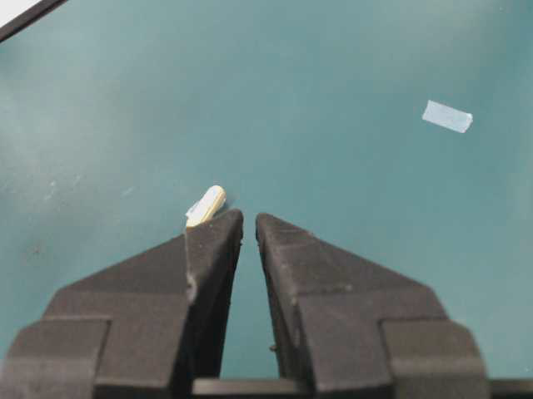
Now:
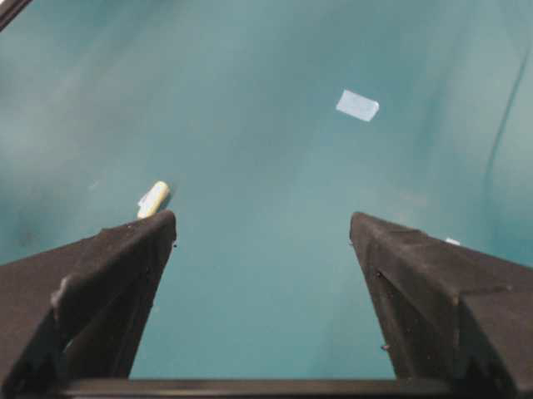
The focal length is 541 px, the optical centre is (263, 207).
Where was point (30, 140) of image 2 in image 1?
[53, 140]
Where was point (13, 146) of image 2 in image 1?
[32, 146]
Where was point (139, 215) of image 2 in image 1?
[189, 225]
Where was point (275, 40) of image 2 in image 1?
[341, 51]
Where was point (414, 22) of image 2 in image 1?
[494, 41]
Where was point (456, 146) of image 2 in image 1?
out of view
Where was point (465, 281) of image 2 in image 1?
on the gripper
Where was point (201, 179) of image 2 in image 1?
[266, 188]
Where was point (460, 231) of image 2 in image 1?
out of view
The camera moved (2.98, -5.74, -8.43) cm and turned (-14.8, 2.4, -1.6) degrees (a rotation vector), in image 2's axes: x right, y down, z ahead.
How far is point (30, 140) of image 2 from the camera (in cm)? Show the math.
In image 1: (53, 140)
Lens distortion: small
With the camera's turn undone = (53, 140) rotated by (14.8, -2.4, 1.6) degrees = (14, -20)
Parallax in y = -20 - 140 = -160 px
Pixels from centre = -20 - 207 = -227 px
Depth = (focal length * move down - pixels from centre * move ahead) / parallax = (541 * (-5.74) - (-227) * (-8.43)) / (-160) = (-3105.34 - 1913.61) / (-160) = -5018.95 / (-160) = 31.4 cm
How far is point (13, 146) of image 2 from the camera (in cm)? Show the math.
In image 1: (32, 146)
Lens distortion: small
With the camera's turn undone = (32, 146) rotated by (14.8, -2.4, 1.6) degrees = (-8, -14)
Parallax in y = -14 - 146 = -160 px
Pixels from centre = -14 - 207 = -221 px
Depth = (focal length * move down - pixels from centre * move ahead) / parallax = (541 * (-5.74) - (-221) * (-8.43)) / (-160) = (-3105.34 - 1863.03) / (-160) = -4968.37 / (-160) = 31.1 cm
